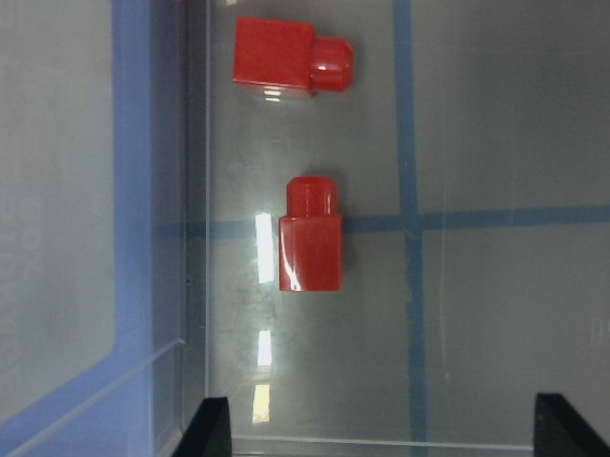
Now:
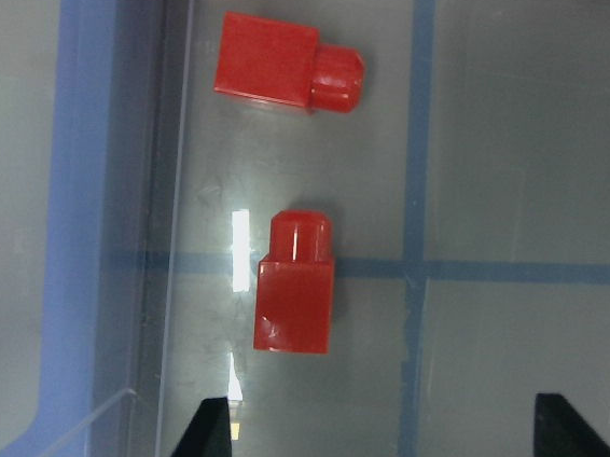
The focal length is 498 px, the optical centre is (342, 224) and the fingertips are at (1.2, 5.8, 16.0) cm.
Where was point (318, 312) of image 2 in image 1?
[330, 257]
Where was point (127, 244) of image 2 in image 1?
[171, 215]
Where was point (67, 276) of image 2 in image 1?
[129, 239]
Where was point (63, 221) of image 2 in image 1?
[124, 195]
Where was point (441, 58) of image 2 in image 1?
[419, 40]
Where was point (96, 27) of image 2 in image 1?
[136, 38]
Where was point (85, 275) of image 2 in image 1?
[142, 239]
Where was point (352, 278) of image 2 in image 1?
[358, 233]
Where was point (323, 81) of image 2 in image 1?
[320, 67]
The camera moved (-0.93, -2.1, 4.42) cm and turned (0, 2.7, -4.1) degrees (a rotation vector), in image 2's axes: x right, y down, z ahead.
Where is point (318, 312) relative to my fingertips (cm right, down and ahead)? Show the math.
Match in image 1: (330, 257)
Lens distortion: small
Corrected for the turn = (330, 257) rotated by (0, -2.7, 4.1) degrees = (304, 255)
Disparity in y = 255 - 312 = -57 px
Pixels from centre = 255 - 224 = 31 px
Depth = (focal length × move down - pixels from centre × move ahead) / disparity = (498 × (-2.1) - 31 × 4.42) / (-57) = (-1045.8 - 137.02) / (-57) = -1182.82 / (-57) = 20.8 cm
Right of the camera = (x - centre x) × depth / focal length = (318 - 342) × 20.8 / 498 = -1.0 cm
Down from the camera = (y - centre y) × depth / focal length = (312 - 224) × 20.8 / 498 = 3.7 cm
From the fingertips = (right, down, depth) - fingertips = (-1.0, 3.7, 20.8) - (1.2, 5.8, 16.0) = (-2.2, -2.1, 4.8) cm
Is that point where the fingertips would close? no
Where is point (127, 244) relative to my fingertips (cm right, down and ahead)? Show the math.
Match in image 1: (171, 215)
Lens distortion: small
Corrected for the turn = (171, 215) rotated by (0, -2.7, 4.1) degrees = (145, 202)
Disparity in y = 202 - 244 = -42 px
Pixels from centre = 202 - 224 = -22 px
Depth = (focal length × move down - pixels from centre × move ahead) / disparity = (498 × (-2.1) - (-22) × 4.42) / (-42) = (-1045.8 - (-97.24)) / (-42) = -948.56 / (-42) = 22.6 cm
Right of the camera = (x - centre x) × depth / focal length = (127 - 342) × 22.6 / 498 = -9.8 cm
Down from the camera = (y - centre y) × depth / focal length = (244 - 224) × 22.6 / 498 = 0.9 cm
From the fingertips = (right, down, depth) - fingertips = (-9.8, 0.9, 22.6) - (1.2, 5.8, 16.0) = (-11.0, -4.9, 6.6) cm
Is that point where the fingertips would close? no
